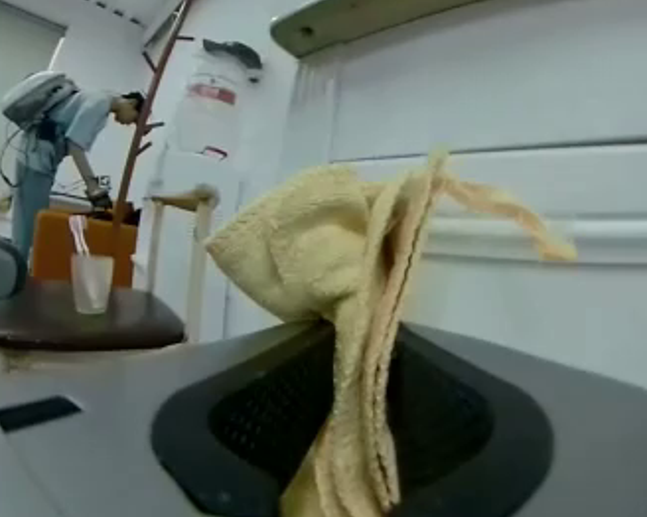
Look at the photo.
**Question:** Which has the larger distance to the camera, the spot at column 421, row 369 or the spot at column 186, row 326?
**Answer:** The spot at column 186, row 326

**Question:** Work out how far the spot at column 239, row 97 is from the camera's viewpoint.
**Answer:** About 108.4 centimetres

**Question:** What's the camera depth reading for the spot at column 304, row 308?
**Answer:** About 11.4 centimetres

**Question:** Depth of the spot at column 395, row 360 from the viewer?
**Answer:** About 9.7 centimetres

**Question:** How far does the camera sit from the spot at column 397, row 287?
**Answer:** About 9.6 centimetres

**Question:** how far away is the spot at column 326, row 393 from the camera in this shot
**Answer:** About 11.2 centimetres

